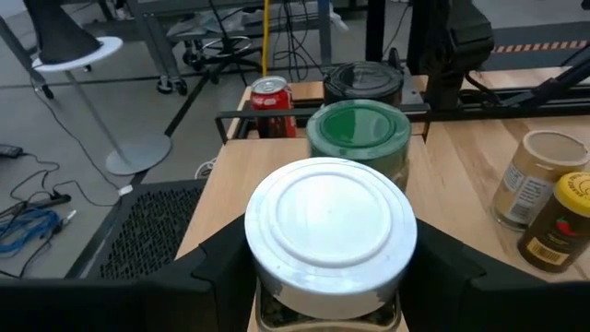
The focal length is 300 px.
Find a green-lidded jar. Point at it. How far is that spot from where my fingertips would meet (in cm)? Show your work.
Where the fingertips would meet: at (325, 221), depth ≈ 11.0 cm
Green-lidded jar: at (359, 129), depth ≈ 12.6 cm
Ahead = object depth - fingertip depth = 12.6 - 11.0 = 1.6 cm
Right of the fingertips ≈ 1.6 cm
Down from the fingertips ≈ -3.6 cm
Total distance = √(ahead² + right² + down²) = √(1.6² + 1.6² + (-3.6)²) = 4.3 cm
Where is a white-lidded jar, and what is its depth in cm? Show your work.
Location: (330, 219)
Edge pixels: (247, 238), (416, 238)
Size in pixels = 416 - 247 = 169 px
True size ≈ 4.3 cm
Depth = focal length · true size / size in pixels = 300 · 4.3 / 169 = 7.6 cm
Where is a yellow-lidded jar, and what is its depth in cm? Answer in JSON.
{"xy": [554, 241], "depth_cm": 29.3}
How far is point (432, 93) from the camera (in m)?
0.52
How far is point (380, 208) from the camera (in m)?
0.08
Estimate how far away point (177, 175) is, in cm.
169.5
